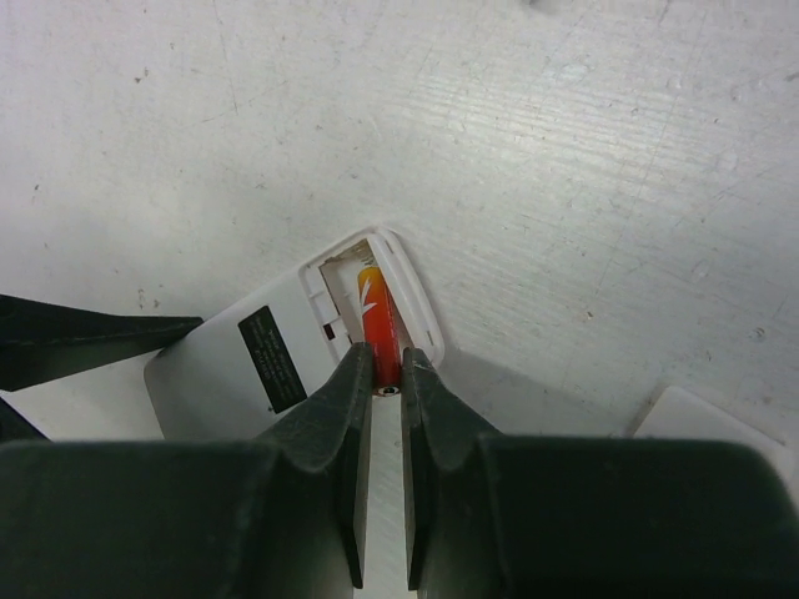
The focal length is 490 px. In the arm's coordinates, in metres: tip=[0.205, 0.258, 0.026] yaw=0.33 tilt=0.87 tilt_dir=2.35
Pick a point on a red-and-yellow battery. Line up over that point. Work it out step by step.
Red-and-yellow battery: pixel (376, 298)
Where the gripper would land: (420, 345)
Offset right in the image ~ -0.009 m
Offset up in the image ~ 0.018 m
Image right, in the arm's axes = (cos(yaw), sin(yaw)) = (cos(0.33), sin(0.33)) = (0.946, 0.324)
Image up, in the arm's axes = (-sin(yaw), cos(yaw)) = (-0.324, 0.946)
Move = offset right * image right + offset up * image up = -0.009 * (0.946, 0.324) + 0.018 * (-0.324, 0.946) = (-0.014, 0.014) m
Target = tip + move = (0.205, 0.258) + (-0.014, 0.014) = (0.191, 0.272) m
Length of the move = sqrt((-0.014)**2 + 0.014**2) = 0.01980 m
Lined up to begin with (within 0.02 m)? 0.01980 < 0.02, so yes
